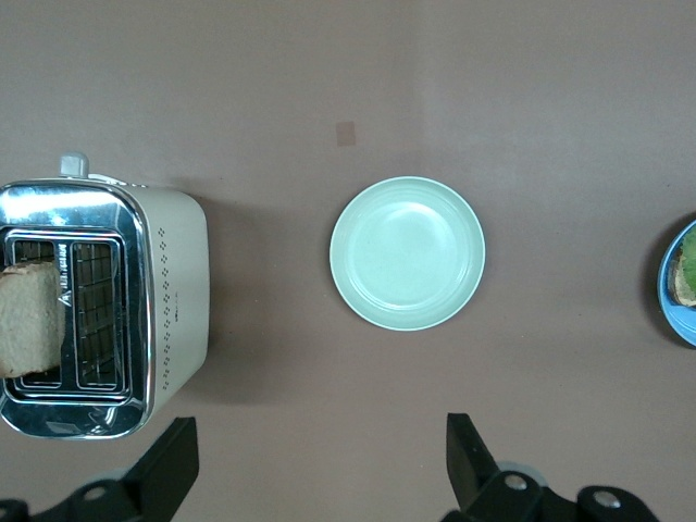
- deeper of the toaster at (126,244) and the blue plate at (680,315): blue plate
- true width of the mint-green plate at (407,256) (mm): 199
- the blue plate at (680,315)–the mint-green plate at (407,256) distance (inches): 15
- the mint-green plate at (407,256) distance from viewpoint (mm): 555
